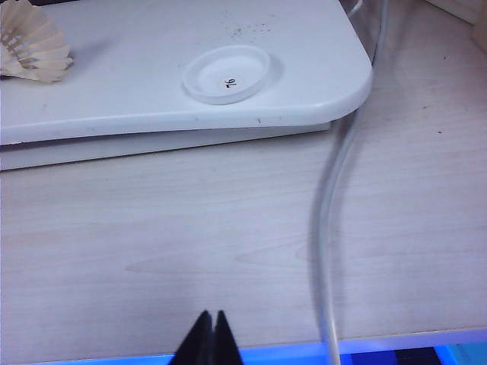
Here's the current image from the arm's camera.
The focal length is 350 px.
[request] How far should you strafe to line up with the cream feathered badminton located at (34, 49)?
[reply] Approximately 0.174 m left.
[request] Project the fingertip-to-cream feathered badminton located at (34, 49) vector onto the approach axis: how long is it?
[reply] About 0.239 m, forward only.
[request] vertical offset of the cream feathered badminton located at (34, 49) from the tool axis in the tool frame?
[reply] Estimate: 0.024 m up.
